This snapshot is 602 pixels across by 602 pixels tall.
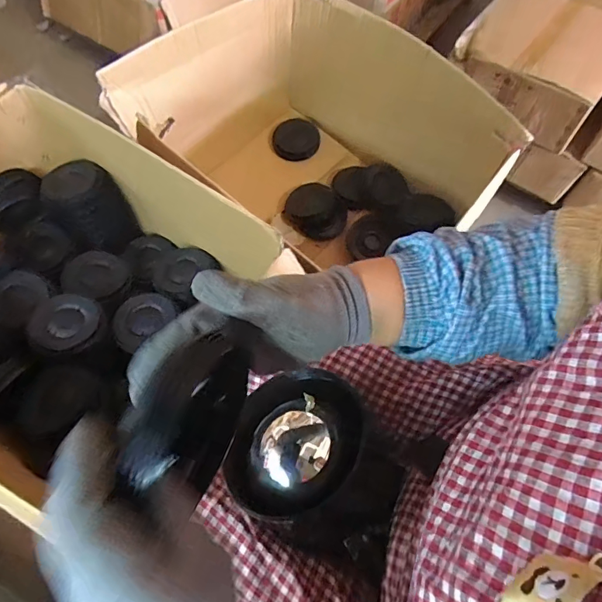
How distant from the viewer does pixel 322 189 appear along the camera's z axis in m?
1.065

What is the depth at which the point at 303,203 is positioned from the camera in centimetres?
108.3

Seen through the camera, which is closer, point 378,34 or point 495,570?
point 495,570

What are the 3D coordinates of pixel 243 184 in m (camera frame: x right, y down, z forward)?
(-0.150, -0.303, 1.128)

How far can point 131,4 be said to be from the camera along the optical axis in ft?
4.780

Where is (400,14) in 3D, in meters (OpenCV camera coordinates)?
(0.408, -1.175, 1.772)

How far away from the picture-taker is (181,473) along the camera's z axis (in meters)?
0.242

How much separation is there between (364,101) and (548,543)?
3.490 feet

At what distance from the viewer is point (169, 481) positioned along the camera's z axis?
0.234m

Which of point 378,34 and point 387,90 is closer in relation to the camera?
point 378,34

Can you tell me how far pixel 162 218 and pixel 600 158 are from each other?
127.7 cm

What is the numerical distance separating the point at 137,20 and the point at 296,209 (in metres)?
0.999

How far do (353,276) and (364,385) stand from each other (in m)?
0.155

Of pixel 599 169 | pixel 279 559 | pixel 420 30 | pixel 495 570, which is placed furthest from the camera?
pixel 420 30

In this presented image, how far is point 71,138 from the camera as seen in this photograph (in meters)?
0.851

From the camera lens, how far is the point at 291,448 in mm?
376

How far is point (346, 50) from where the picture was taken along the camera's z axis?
3.107ft

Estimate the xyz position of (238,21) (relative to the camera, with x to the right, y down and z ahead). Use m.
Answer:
(-0.132, -0.588, 0.911)

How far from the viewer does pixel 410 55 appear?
89.9 centimetres

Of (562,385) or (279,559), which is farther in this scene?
(279,559)

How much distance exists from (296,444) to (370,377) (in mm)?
100

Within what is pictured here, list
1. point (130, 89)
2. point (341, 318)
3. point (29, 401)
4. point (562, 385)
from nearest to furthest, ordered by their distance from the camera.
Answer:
point (562, 385) < point (341, 318) < point (29, 401) < point (130, 89)

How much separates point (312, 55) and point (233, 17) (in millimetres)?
190
